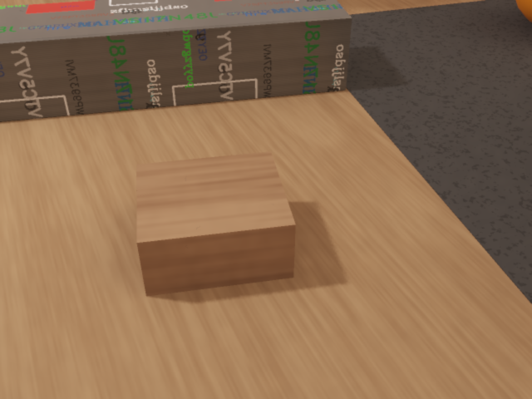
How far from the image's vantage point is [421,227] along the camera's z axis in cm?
20.9

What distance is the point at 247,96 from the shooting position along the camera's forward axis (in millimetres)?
282

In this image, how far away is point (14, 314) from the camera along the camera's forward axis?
0.177 metres

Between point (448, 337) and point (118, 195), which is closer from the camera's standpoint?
point (448, 337)

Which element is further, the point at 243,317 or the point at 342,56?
the point at 342,56

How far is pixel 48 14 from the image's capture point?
0.271 meters

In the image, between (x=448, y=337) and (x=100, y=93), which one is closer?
(x=448, y=337)

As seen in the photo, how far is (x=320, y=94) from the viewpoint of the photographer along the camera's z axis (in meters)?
0.289

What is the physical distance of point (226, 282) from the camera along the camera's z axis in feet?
0.606

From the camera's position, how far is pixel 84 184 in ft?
0.754

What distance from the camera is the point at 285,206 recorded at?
182mm

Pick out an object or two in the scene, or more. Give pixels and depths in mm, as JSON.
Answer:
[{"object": "block", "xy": [213, 223], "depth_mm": 176}]

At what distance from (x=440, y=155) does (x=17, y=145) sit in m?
0.178

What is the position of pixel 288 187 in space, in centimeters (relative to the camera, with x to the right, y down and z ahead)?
(0.9, -0.5, 22.8)

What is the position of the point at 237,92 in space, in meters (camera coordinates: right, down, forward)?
(-0.014, -0.050, 0.280)

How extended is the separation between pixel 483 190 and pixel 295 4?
0.125m

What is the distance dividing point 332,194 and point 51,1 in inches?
10.82

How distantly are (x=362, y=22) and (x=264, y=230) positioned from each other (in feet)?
0.755
